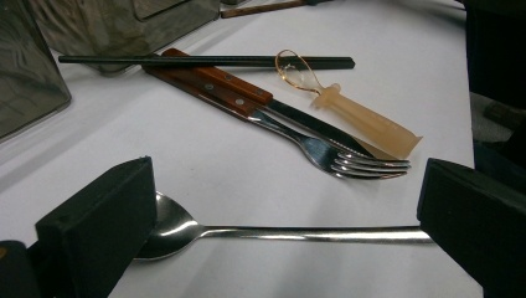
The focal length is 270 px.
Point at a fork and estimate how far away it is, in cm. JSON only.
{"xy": [344, 164], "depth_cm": 17.3}
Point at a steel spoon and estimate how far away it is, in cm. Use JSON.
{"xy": [178, 230], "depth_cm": 13.1}
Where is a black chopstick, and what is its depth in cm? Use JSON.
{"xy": [192, 61], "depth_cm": 20.9}
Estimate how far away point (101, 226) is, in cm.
6.1
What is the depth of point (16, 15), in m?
0.137
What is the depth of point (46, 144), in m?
0.158
